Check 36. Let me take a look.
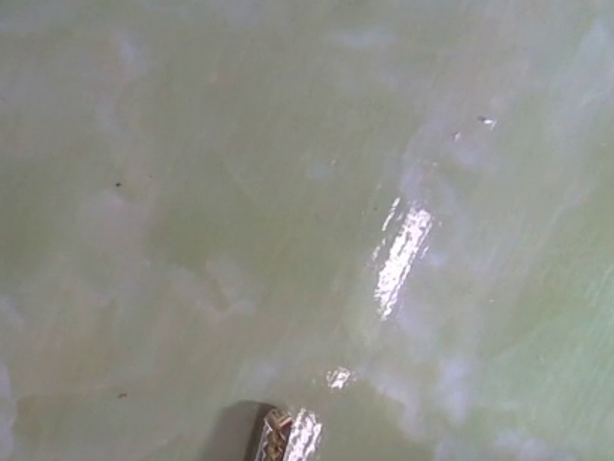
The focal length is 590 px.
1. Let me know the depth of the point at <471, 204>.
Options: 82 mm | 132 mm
132 mm
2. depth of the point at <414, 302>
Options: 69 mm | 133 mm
133 mm
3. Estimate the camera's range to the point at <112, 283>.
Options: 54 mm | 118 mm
118 mm
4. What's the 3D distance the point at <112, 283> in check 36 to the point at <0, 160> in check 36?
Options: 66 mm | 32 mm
32 mm
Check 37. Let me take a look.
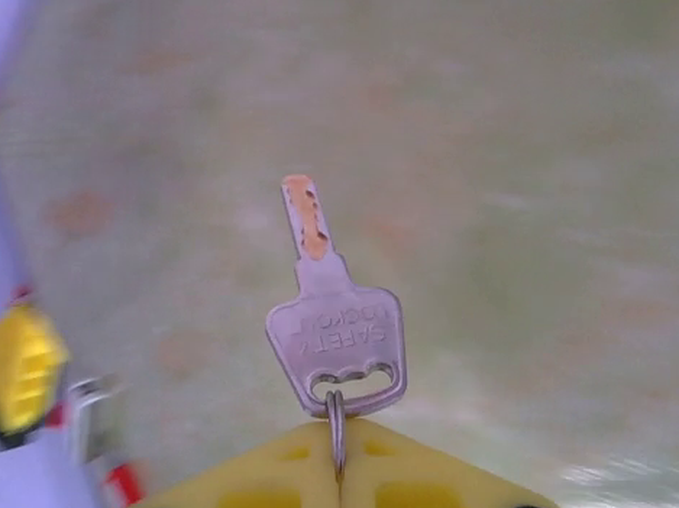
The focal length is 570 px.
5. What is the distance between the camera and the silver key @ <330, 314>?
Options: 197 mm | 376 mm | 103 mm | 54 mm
103 mm
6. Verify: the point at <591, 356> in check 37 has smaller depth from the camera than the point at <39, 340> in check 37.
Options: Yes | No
Yes
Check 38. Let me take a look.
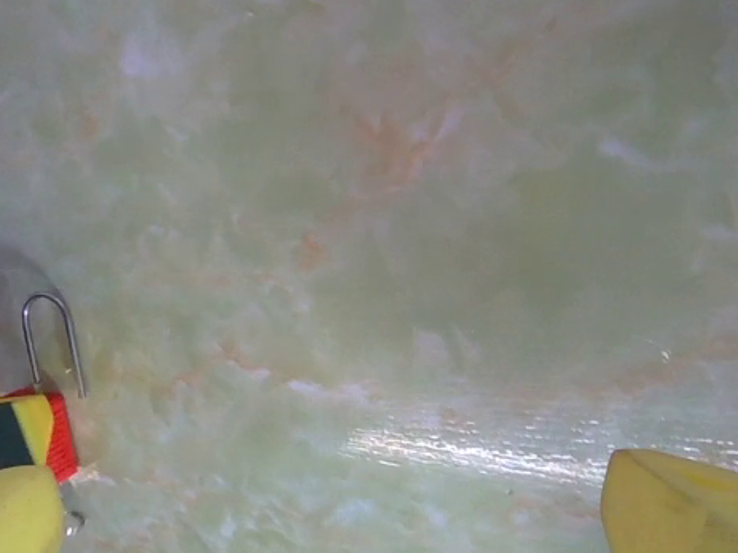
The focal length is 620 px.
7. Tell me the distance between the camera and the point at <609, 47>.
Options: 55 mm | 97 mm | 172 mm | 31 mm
172 mm
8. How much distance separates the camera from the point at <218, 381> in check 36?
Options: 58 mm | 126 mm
126 mm
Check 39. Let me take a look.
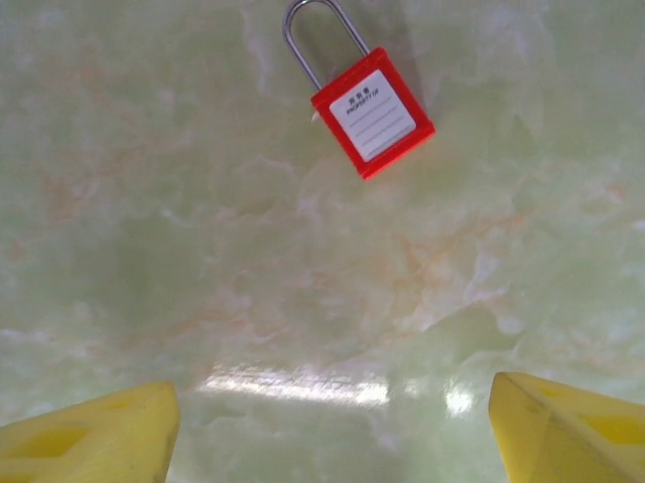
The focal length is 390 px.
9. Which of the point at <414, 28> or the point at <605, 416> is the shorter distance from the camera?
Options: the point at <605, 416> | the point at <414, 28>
the point at <605, 416>
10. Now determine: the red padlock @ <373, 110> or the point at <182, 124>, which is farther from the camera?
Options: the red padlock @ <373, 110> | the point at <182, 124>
the point at <182, 124>
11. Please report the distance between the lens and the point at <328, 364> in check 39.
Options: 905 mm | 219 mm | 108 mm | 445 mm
219 mm
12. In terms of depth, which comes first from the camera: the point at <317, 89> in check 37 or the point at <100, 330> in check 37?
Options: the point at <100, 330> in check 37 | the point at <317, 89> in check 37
the point at <317, 89> in check 37
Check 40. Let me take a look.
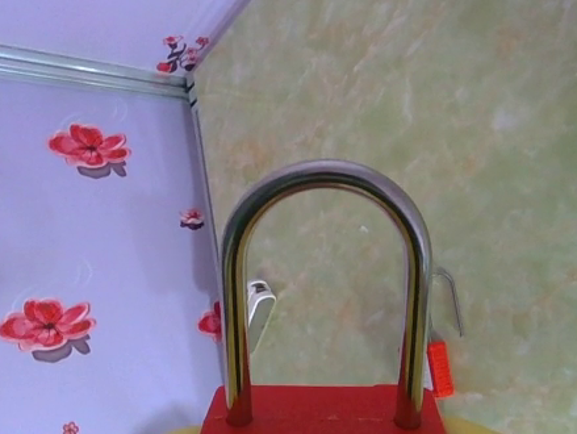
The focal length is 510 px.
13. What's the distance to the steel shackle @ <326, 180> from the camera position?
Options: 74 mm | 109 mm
74 mm
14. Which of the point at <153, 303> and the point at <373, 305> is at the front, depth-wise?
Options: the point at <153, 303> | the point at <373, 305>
the point at <373, 305>
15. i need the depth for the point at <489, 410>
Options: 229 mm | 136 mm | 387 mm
387 mm
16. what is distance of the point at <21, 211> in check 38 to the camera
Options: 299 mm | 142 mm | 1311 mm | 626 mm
299 mm
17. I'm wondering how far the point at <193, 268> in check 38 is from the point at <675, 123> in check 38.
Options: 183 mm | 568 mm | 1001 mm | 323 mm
183 mm
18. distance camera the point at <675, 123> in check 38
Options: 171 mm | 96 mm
171 mm
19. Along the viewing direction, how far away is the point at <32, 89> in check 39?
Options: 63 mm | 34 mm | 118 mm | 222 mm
222 mm
